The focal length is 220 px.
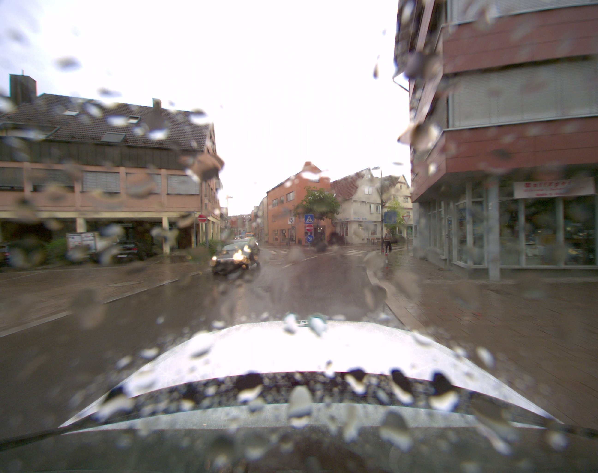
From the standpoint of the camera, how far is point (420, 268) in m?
9.62

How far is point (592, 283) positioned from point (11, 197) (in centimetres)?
2921

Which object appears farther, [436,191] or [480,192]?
[436,191]

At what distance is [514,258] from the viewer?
23.7 ft

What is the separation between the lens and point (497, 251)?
22.1 feet

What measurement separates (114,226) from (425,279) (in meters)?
24.7

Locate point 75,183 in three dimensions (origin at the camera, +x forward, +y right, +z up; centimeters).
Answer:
(1605, -1635, 370)

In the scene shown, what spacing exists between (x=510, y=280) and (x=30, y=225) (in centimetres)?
3118

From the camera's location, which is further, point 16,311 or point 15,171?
point 15,171

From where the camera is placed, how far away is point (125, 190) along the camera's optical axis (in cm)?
1697

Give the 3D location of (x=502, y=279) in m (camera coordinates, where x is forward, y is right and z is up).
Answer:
(6.75, 6.02, -1.32)

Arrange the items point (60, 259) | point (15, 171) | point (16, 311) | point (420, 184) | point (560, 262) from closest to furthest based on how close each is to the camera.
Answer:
point (16, 311) → point (560, 262) → point (420, 184) → point (60, 259) → point (15, 171)

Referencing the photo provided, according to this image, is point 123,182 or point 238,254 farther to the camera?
point 123,182

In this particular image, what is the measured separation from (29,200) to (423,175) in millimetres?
24809

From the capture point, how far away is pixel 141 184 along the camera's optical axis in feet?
56.7

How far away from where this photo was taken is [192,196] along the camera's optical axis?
17761mm

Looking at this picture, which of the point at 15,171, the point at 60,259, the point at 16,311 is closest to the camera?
the point at 16,311

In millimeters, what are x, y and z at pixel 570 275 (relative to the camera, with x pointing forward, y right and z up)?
(6776, 8090, -1195)

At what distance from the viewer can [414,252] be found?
14967 millimetres

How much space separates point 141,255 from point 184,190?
19.1 ft

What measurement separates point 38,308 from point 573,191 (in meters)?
14.8

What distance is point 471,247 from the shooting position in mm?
7288

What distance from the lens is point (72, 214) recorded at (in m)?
16.1
